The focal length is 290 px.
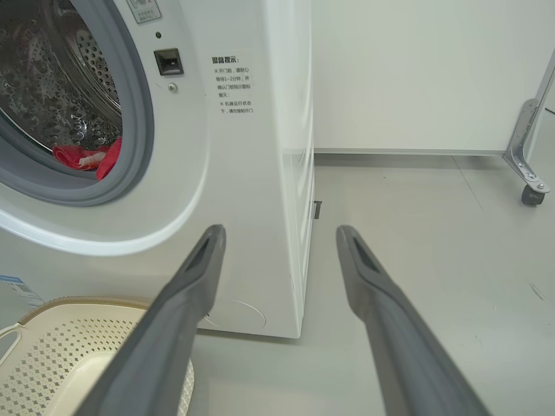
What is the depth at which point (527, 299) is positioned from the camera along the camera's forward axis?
0.541 meters

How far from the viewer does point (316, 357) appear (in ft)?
1.585

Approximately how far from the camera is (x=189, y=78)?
0.258 metres

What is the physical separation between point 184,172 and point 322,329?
38.7 centimetres

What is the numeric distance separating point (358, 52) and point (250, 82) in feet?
2.061

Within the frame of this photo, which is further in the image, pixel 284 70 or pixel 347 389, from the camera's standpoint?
pixel 347 389

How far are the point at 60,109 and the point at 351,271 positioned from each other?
724 mm

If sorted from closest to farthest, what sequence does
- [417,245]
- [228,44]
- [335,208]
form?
[228,44]
[417,245]
[335,208]

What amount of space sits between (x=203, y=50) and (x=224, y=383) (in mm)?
478

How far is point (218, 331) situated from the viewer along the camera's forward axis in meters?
0.534

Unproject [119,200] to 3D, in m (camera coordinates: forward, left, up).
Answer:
(0.363, 0.204, 0.011)

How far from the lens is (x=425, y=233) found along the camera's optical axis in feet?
2.333

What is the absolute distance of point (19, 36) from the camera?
1.708 ft

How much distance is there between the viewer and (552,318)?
0.503 metres

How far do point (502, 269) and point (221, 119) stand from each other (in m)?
0.669

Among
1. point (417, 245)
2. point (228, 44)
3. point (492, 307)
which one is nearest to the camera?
point (228, 44)

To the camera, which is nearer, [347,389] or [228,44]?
[228,44]

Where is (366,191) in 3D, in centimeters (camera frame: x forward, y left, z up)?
(87.2, -26.8, 5.1)

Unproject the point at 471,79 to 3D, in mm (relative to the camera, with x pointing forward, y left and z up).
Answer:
(743, -491, 326)

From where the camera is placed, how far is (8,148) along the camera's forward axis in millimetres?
388

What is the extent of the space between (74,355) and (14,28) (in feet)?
2.008

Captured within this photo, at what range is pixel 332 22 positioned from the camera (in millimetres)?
718

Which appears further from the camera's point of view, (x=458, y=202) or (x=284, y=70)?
(x=458, y=202)
